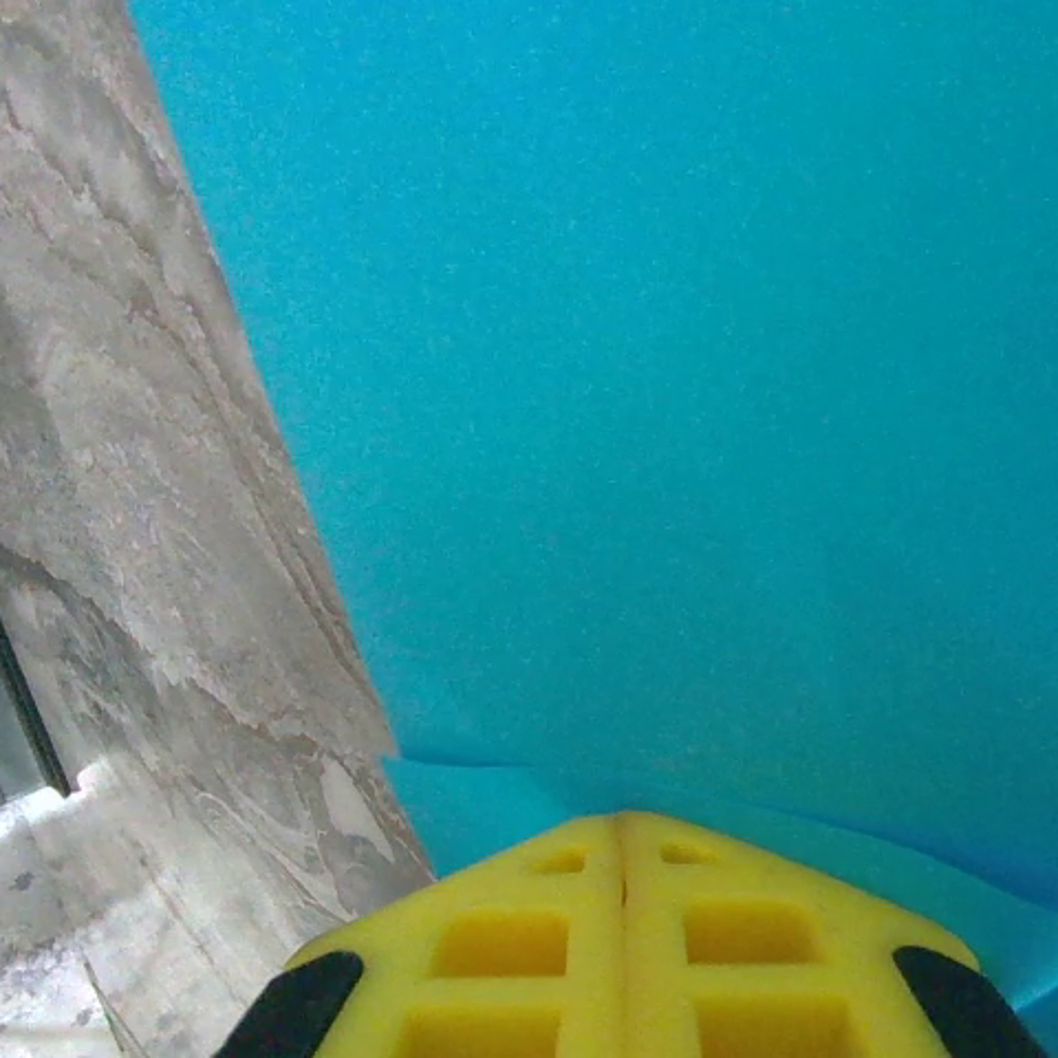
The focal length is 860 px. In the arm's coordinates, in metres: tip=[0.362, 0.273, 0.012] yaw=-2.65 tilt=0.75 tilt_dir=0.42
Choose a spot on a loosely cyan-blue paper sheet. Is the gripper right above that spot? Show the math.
Loosely cyan-blue paper sheet: pixel (713, 351)
Where the gripper would land: (637, 849)
Offset right in the image ≈ 0.010 m
Offset up in the image ≈ 0.056 m
Image right, in the arm's axes = (cos(yaw), sin(yaw)) = (cos(-2.65), sin(-2.65)) = (-0.882, -0.472)
Image up, in the arm's axes = (-sin(yaw), cos(yaw)) = (0.472, -0.882)
Move = offset right * image right + offset up * image up = 0.010 * (-0.882, -0.472) + 0.056 * (0.472, -0.882) = (0.018, -0.054) m
New position = tip + move = (0.362, 0.273) + (0.018, -0.054) = (0.380, 0.219) m
Length of the move = sqrt(0.018^2 + (-0.054)^2) = 0.057 m
Lined up (within 0.02 m)? 0.057 >= 0.02, so no
